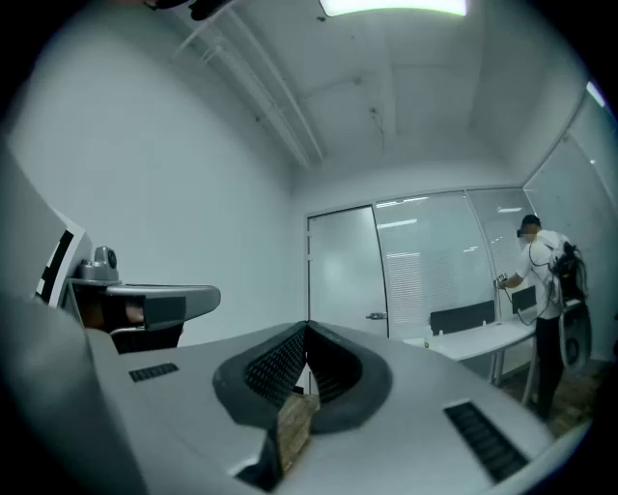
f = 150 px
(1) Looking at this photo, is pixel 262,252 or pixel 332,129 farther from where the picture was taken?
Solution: Pixel 332,129
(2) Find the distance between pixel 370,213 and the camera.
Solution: 173 cm
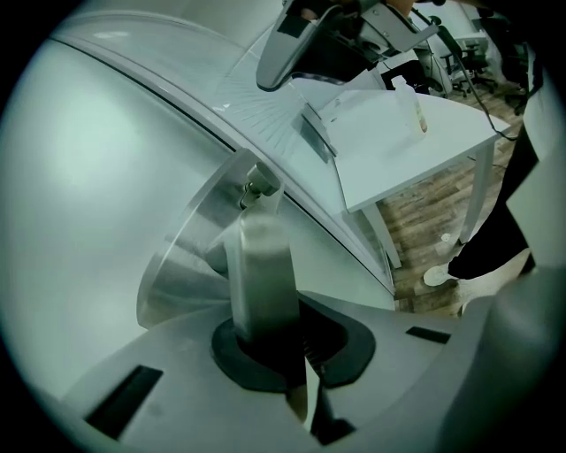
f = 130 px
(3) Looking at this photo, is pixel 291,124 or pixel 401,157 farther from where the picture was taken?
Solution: Pixel 291,124
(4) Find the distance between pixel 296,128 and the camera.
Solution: 49 cm
